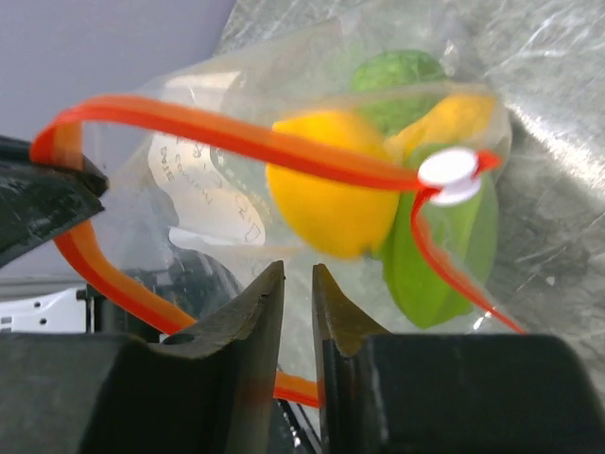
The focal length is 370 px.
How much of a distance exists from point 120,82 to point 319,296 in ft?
1.835

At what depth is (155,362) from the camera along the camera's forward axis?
37mm

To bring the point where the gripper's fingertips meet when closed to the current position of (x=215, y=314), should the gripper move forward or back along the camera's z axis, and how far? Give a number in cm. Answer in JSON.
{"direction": "back", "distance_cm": 5.7}

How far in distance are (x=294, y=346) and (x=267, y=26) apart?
1.252ft

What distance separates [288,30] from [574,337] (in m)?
0.404

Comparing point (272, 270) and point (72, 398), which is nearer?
point (72, 398)

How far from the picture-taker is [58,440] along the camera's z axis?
0.029 meters

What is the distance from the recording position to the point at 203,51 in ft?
1.835

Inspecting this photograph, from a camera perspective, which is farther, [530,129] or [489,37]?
[489,37]

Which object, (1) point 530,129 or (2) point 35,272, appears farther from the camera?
(2) point 35,272

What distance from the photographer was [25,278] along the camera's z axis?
2.001ft

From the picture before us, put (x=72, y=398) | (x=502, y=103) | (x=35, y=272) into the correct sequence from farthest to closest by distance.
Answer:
(x=35, y=272), (x=502, y=103), (x=72, y=398)

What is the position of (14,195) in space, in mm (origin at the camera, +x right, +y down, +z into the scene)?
(-72, -7, 89)

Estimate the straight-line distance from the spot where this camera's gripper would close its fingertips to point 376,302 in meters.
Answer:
0.192

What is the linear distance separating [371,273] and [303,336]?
0.108 m

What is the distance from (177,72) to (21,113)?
0.215 meters

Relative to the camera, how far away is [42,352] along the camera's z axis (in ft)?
0.108

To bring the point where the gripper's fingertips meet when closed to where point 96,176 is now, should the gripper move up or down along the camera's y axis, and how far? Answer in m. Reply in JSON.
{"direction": "up", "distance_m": 0.032}

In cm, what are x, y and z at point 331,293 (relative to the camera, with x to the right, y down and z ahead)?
(0.6, 2.0, 10.7)

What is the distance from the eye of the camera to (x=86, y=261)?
0.378ft

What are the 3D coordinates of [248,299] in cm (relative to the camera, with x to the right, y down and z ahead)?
(-1.7, 2.1, 10.2)

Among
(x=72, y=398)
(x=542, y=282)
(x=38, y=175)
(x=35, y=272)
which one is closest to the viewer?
(x=72, y=398)

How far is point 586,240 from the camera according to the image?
0.223m

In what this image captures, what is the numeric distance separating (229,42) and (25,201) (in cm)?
49.8

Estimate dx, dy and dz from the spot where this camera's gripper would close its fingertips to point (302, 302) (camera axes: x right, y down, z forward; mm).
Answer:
(-2, 61, 235)

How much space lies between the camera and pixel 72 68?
49.3cm

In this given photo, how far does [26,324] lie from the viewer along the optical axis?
0.364m
